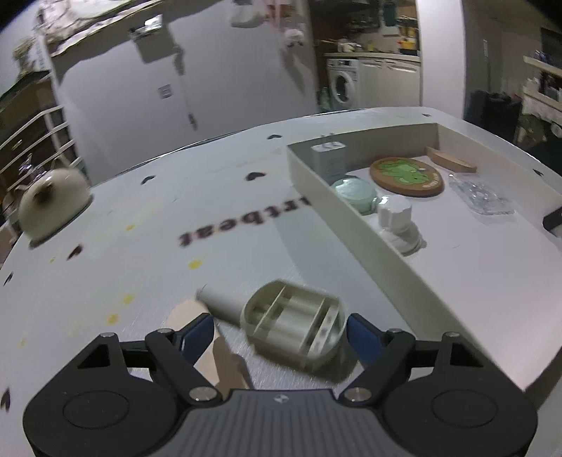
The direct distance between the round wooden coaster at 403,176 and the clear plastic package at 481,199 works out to 0.11m.
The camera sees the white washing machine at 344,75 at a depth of 2.29m.
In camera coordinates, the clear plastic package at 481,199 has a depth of 0.25m.
